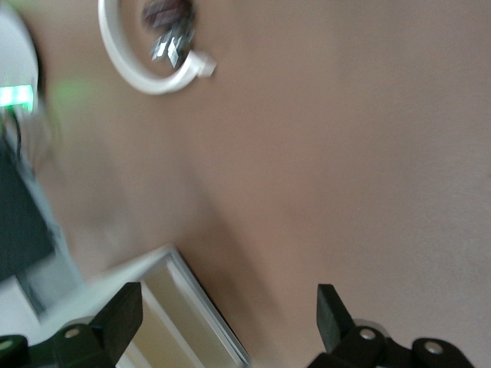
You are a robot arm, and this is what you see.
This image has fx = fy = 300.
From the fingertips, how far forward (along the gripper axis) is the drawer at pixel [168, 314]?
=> 317 mm
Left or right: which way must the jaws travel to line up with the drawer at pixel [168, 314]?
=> Left
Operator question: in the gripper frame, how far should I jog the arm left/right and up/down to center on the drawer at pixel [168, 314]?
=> Left by 123 mm, down by 180 mm
